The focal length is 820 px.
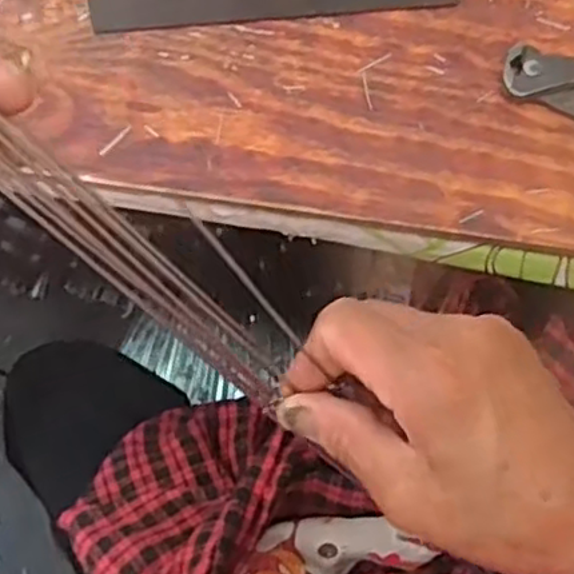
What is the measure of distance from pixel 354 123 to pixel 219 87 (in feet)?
0.244

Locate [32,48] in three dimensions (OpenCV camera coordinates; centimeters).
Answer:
(-13.5, -12.9, 45.2)

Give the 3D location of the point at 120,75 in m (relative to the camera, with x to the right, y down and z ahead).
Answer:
(-0.087, -0.114, 0.444)

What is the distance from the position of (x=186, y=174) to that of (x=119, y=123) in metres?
0.047

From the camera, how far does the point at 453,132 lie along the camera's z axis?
0.412 metres

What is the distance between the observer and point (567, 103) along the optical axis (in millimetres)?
402

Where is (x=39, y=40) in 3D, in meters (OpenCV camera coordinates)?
(-0.132, -0.134, 0.454)

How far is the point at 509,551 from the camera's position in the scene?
275 millimetres

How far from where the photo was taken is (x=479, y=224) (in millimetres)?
399

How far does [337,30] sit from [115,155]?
134 mm

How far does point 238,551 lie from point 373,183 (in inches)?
8.91

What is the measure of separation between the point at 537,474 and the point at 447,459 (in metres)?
0.030

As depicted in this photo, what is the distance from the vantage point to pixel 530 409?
0.279 meters

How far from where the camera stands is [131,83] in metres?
0.442

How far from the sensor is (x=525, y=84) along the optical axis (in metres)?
0.400

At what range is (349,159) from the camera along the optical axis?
415mm

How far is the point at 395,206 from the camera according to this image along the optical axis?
1.335ft
